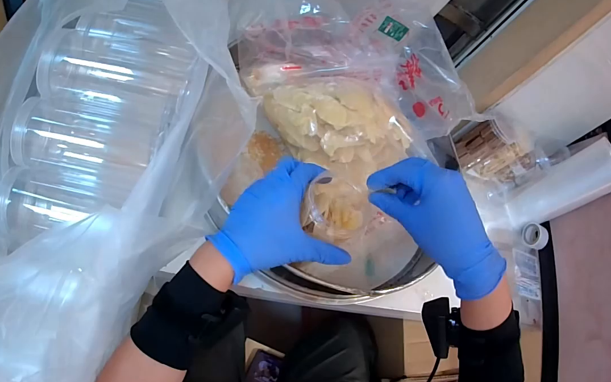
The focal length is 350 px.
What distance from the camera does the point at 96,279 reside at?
22.4cm

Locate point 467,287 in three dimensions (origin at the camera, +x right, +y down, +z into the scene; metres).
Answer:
(0.149, 0.082, 0.285)

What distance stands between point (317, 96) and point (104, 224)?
34.1 cm

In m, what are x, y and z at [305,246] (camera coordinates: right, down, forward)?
(0.001, 0.055, 0.345)

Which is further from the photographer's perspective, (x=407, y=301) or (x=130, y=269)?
(x=407, y=301)

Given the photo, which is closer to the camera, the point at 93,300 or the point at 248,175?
the point at 93,300

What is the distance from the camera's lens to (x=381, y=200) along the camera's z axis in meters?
0.35

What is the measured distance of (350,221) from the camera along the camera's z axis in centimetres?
38.2

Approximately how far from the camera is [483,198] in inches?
28.02

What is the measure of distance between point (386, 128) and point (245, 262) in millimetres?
309

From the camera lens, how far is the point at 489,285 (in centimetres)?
27.4

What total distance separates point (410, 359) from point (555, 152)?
58.9cm

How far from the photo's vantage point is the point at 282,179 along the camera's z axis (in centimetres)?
35.4

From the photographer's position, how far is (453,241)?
0.942ft

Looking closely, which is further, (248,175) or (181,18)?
(248,175)

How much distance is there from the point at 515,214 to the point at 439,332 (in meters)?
0.53

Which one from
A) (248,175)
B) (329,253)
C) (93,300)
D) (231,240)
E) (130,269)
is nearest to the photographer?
(93,300)

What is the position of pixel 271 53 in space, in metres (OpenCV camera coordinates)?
(-0.051, -0.222, 0.531)

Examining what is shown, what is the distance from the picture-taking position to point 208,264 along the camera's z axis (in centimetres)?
30.5

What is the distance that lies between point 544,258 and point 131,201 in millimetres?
853

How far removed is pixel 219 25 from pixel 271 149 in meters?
0.25

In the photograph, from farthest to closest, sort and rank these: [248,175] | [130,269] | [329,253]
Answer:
[248,175], [329,253], [130,269]

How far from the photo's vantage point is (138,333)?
0.29 metres
